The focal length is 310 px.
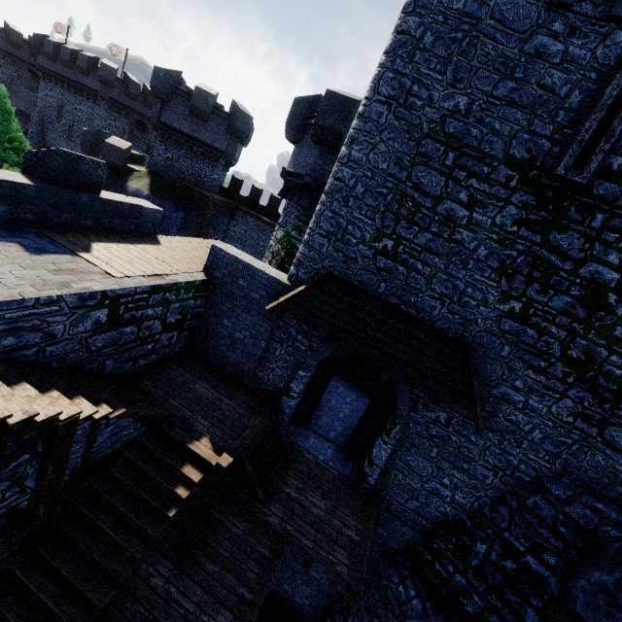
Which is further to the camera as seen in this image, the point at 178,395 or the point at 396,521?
the point at 396,521

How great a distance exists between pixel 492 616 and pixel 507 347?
6.86 metres

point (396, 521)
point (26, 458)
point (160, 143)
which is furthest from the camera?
point (160, 143)

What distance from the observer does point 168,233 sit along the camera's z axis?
2238 cm

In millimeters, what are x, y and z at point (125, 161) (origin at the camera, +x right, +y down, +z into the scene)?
(-13822, -11138, 23219)

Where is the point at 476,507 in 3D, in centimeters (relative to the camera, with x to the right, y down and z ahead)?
(472, 561, 887)

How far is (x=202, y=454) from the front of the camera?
24.1 feet

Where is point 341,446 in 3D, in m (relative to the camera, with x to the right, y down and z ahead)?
(1.10, 4.86, 11.15)

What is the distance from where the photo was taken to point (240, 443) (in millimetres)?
8125

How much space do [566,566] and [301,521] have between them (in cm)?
640

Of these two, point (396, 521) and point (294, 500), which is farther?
point (396, 521)

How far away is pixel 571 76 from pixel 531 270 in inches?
164

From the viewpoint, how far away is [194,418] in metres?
8.33

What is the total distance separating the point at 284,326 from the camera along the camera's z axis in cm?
984

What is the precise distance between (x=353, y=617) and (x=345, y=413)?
6.35 meters

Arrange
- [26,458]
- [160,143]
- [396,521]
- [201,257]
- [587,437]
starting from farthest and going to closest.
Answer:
[160,143], [201,257], [396,521], [587,437], [26,458]

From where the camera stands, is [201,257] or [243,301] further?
[201,257]

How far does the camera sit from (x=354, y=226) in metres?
8.66

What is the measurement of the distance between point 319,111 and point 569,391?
1235cm

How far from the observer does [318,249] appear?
29.8ft

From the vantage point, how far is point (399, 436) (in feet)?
30.3

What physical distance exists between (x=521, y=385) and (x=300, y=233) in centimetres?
1018

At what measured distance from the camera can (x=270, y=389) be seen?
409 inches
